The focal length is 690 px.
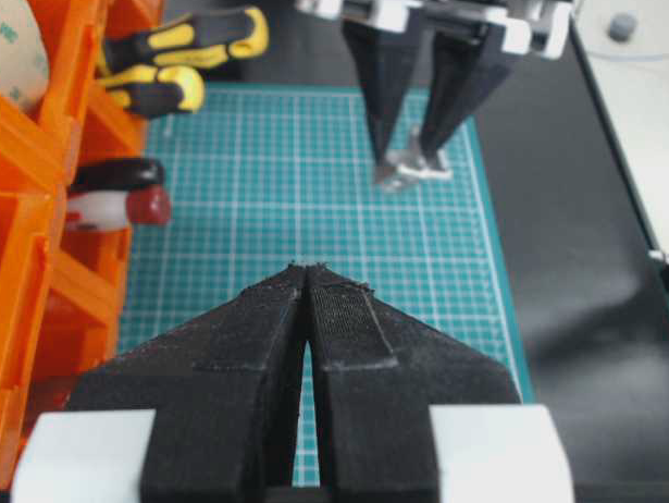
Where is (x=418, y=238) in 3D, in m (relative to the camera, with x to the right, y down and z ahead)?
(0.064, -0.010, 0.533)

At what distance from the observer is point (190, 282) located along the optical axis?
1.623ft

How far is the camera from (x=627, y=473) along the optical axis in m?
0.444

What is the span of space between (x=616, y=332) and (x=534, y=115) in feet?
0.717

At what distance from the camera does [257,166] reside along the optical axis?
0.561 m

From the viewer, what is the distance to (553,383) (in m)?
0.475

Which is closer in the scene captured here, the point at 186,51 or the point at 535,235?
the point at 186,51

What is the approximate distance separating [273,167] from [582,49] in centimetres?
34.4

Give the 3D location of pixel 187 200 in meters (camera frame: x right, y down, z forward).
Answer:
(-0.114, -0.039, 0.535)

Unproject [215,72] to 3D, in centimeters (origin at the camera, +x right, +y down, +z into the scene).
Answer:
(-10.7, -16.1, 62.1)

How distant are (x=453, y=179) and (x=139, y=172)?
1.016 feet

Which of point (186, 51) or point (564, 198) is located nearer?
point (186, 51)

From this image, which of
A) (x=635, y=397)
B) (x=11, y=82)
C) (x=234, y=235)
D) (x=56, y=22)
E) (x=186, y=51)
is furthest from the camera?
(x=234, y=235)

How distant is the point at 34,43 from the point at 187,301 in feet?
0.920

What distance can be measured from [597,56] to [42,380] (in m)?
1.841

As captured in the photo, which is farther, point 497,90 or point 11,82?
point 497,90

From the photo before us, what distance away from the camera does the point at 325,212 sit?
0.540m

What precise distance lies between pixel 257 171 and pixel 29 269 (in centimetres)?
35.6

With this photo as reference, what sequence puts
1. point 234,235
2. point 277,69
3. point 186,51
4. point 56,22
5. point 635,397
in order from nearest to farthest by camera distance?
point 56,22 → point 186,51 → point 635,397 → point 234,235 → point 277,69

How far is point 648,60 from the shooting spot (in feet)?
6.035

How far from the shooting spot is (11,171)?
8.46 inches

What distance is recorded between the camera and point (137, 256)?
1.650ft

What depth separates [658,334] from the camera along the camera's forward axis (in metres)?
0.504
